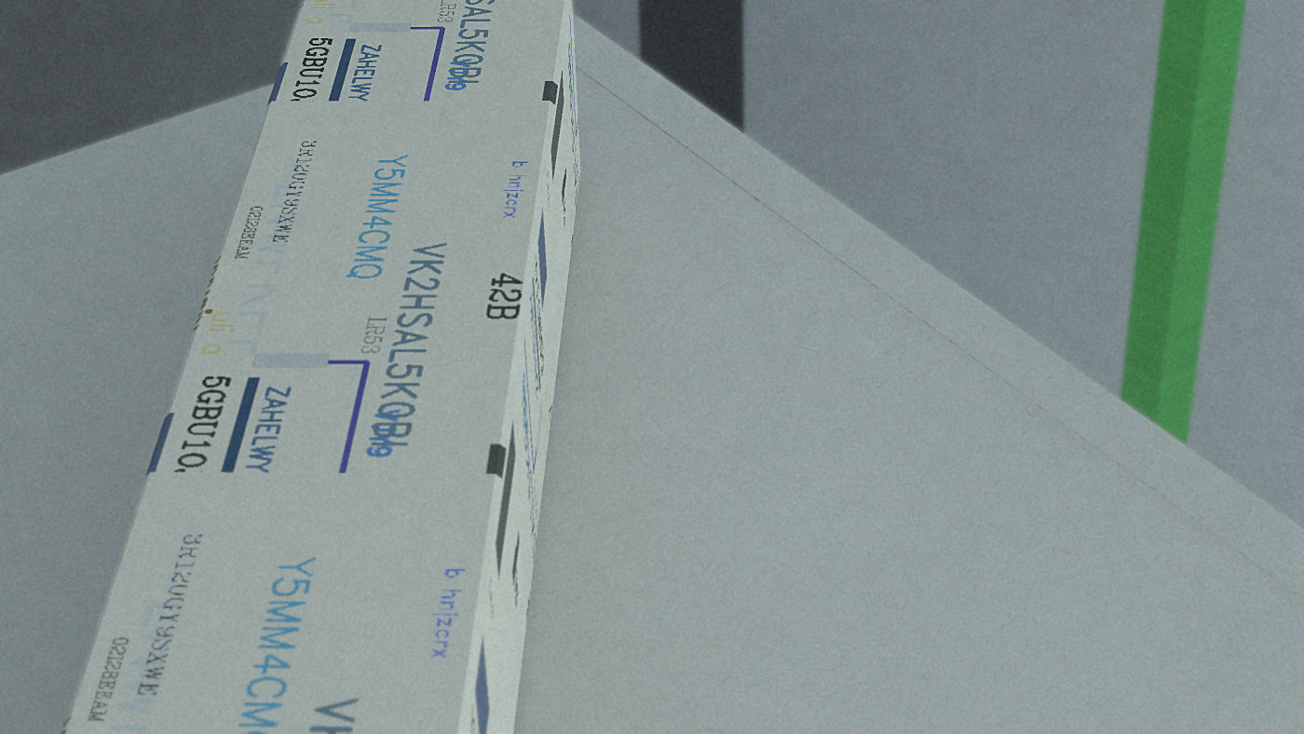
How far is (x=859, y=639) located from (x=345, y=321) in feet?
0.269

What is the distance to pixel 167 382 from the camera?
0.382m

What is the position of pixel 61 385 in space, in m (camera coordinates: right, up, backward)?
(-0.093, -0.003, -0.382)

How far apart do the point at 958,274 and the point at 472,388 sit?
2.113 metres

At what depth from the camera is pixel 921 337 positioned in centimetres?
38.7

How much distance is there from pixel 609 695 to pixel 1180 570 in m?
0.083

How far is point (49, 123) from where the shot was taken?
8.799 feet

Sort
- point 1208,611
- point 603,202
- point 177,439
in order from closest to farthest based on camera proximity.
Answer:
1. point 177,439
2. point 1208,611
3. point 603,202

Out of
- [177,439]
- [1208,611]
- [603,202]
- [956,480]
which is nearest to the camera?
[177,439]

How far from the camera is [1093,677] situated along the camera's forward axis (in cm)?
32.4

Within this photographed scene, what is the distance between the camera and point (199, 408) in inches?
12.38

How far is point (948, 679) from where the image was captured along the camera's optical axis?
1.063ft

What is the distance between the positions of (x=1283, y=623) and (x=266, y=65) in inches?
99.49

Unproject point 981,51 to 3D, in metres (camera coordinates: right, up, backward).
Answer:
(0.373, 0.357, -2.759)

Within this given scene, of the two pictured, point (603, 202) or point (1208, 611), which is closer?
point (1208, 611)

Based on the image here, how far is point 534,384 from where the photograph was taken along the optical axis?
0.344 m

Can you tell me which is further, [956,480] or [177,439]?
[956,480]

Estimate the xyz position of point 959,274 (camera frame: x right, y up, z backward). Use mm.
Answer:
(304, 91, -2402)

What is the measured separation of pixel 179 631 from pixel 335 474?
3.2 centimetres

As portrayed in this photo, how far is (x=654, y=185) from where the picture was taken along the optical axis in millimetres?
425

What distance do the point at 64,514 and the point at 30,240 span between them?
7.6cm

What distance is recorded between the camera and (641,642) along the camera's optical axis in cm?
33.1
